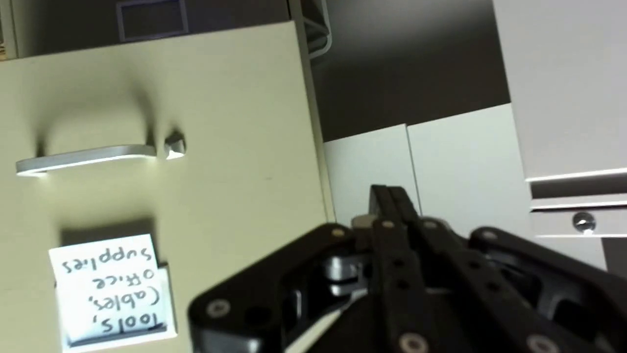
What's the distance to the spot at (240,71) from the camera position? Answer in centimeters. approximately 32.6 cm
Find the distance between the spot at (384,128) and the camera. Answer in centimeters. approximately 109.8 cm
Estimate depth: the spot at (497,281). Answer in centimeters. approximately 9.1 cm
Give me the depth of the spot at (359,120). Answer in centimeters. approximately 113.7 cm
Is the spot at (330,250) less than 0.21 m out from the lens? yes
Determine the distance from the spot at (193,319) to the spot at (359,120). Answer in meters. approximately 1.090 m
